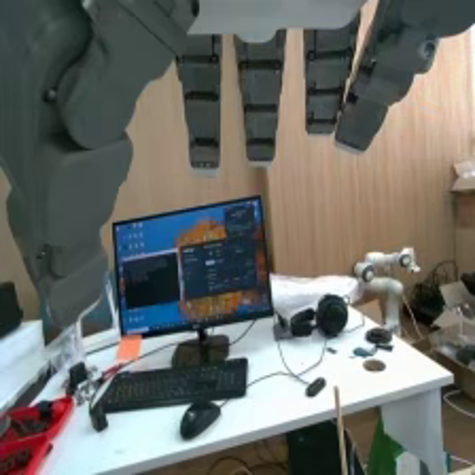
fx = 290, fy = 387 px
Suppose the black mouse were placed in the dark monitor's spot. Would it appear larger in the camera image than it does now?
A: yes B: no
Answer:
B
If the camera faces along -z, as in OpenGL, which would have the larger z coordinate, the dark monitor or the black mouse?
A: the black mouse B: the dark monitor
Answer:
A
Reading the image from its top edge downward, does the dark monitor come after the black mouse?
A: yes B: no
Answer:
B
